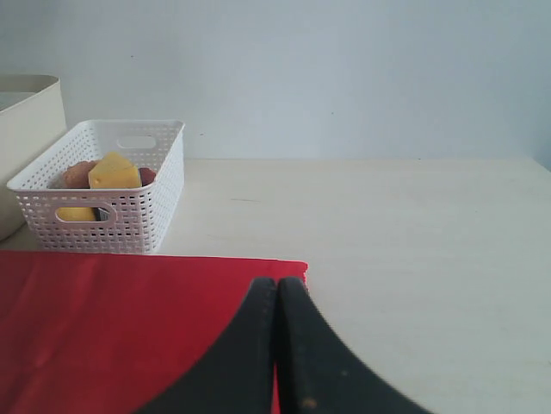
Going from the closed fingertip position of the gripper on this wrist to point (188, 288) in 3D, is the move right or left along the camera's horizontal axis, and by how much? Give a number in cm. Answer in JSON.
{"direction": "left", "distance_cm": 8.3}

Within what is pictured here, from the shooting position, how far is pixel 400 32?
0.607 metres

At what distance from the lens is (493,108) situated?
661mm

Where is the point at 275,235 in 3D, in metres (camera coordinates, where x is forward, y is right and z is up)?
(0.507, 0.003, -0.054)

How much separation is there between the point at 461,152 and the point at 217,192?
0.404m

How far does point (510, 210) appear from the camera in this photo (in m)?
0.559

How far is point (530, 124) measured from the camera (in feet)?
2.212

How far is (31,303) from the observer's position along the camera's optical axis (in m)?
0.394

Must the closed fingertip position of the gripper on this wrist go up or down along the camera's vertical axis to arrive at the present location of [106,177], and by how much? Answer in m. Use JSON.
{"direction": "up", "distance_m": 0.048}

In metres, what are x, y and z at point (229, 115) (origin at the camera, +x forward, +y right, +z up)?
(0.673, -0.070, 0.120)

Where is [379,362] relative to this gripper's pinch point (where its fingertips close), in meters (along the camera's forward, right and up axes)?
(0.229, 0.084, -0.106)

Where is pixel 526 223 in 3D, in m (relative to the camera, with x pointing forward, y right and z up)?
(0.532, 0.314, -0.041)

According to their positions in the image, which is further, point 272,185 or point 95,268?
point 272,185

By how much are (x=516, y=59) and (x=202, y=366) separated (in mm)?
696

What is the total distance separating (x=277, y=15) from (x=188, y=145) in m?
0.248

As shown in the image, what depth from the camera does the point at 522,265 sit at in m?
0.460

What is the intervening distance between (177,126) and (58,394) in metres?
0.381

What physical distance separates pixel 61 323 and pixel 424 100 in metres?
0.564

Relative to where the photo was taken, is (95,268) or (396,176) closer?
(95,268)

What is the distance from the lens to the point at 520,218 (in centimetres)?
54.2

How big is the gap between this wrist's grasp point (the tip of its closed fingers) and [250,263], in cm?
31.7

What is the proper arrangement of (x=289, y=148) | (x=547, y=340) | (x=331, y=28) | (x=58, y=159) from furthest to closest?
(x=289, y=148) > (x=331, y=28) > (x=58, y=159) > (x=547, y=340)

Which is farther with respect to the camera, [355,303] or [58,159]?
[58,159]

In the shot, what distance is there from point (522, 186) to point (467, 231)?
0.169 meters

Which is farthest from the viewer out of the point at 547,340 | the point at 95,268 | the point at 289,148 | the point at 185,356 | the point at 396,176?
the point at 289,148

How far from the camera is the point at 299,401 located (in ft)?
0.208

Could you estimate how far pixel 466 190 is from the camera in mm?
610
